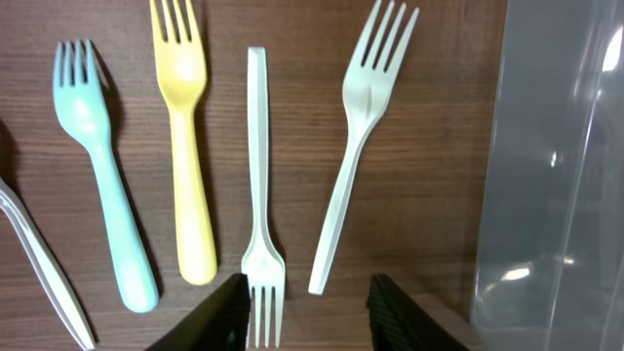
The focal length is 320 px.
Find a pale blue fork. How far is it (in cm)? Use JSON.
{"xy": [79, 97], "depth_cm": 16.0}
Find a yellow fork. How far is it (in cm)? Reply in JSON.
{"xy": [180, 61], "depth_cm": 16.4}
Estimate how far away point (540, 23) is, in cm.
16.9
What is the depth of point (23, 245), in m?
0.187
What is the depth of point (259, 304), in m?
0.198
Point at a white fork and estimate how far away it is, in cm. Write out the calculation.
Position in the image: (263, 266)
Endpoints: (263, 49), (263, 289)
Apparent size = 289 - 49 = 240 px
True size ≈ 14.1 cm
Depth = focal length * true size / apparent size = 320 * 14.1 / 240 = 18.8 cm
